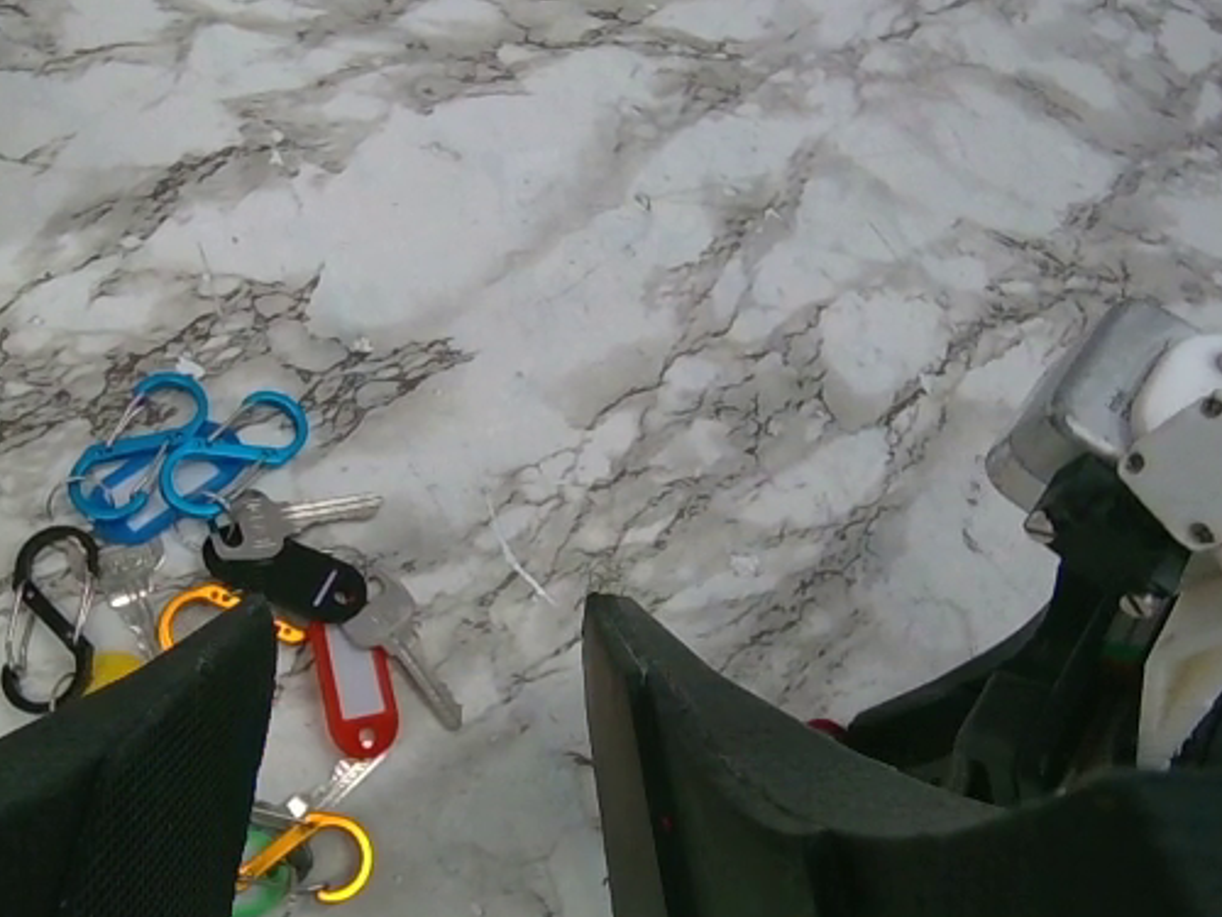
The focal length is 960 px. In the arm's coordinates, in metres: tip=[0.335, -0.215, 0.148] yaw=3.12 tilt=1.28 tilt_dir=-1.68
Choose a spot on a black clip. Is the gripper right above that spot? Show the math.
Black clip: pixel (54, 612)
Spot straight below the gripper: (315, 742)
Offset right in the picture: about -0.072 m
Offset up in the picture: about 0.030 m
Picture right, in the arm's axes = (cos(yaw), sin(yaw)) = (cos(3.12), sin(3.12)) = (-1.000, 0.022)
Picture up, in the arm's axes = (-sin(yaw), cos(yaw)) = (-0.022, -1.000)
Move = offset right * picture right + offset up * picture up = -0.072 * (-1.000, 0.022) + 0.030 * (-0.022, -1.000) = (0.071, -0.032) m
Goal = tip + move = (0.335, -0.215) + (0.071, -0.032) = (0.406, -0.247) m
Distance to move = sqrt(0.071^2 + (-0.032)^2) = 0.078 m
Lined up (within 0.02 m)? 0.078 >= 0.02, so no
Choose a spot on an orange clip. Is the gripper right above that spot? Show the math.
Orange clip: pixel (326, 859)
Spot straight below the gripper: (315, 742)
Offset right in the picture: about 0.005 m
Offset up in the picture: about -0.031 m
Picture right, in the arm's axes = (cos(yaw), sin(yaw)) = (cos(3.12), sin(3.12)) = (-1.000, 0.022)
Picture up, in the arm's axes = (-sin(yaw), cos(yaw)) = (-0.022, -1.000)
Move = offset right * picture right + offset up * picture up = 0.005 * (-1.000, 0.022) + (-0.031) * (-0.022, -1.000) = (-0.004, 0.031) m
Goal = tip + move = (0.335, -0.215) + (-0.004, 0.031) = (0.331, -0.184) m
Distance to move = sqrt((-0.004)^2 + 0.031^2) = 0.031 m
Lined up (within 0.02 m)? 0.031 >= 0.02, so no
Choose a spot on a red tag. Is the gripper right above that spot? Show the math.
Red tag: pixel (350, 690)
Spot straight below the gripper: (315, 742)
Offset right in the picture: about 0.009 m
Offset up in the picture: about 0.014 m
Picture right, in the arm's axes = (cos(yaw), sin(yaw)) = (cos(3.12), sin(3.12)) = (-1.000, 0.022)
Picture up, in the arm's axes = (-sin(yaw), cos(yaw)) = (-0.022, -1.000)
Move = offset right * picture right + offset up * picture up = 0.009 * (-1.000, 0.022) + 0.014 * (-0.022, -1.000) = (-0.009, -0.014) m
Goal = tip + move = (0.335, -0.215) + (-0.009, -0.014) = (0.326, -0.229) m
Distance to move = sqrt((-0.009)^2 + (-0.014)^2) = 0.017 m
Lined up (within 0.02 m)? 0.017 < 0.02, so yes
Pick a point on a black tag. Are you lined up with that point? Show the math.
Black tag: pixel (284, 575)
Spot straight below the gripper: (315, 742)
Offset right in the picture: about -0.012 m
Offset up in the picture: about 0.045 m
Picture right, in the arm's axes = (cos(yaw), sin(yaw)) = (cos(3.12), sin(3.12)) = (-1.000, 0.022)
Picture up, in the arm's axes = (-sin(yaw), cos(yaw)) = (-0.022, -1.000)
Move = offset right * picture right + offset up * picture up = -0.012 * (-1.000, 0.022) + 0.045 * (-0.022, -1.000) = (0.011, -0.045) m
Goal = tip + move = (0.335, -0.215) + (0.011, -0.045) = (0.346, -0.260) m
Distance to move = sqrt(0.011^2 + (-0.045)^2) = 0.046 m
Lined up (within 0.02 m)? 0.046 >= 0.02, so no
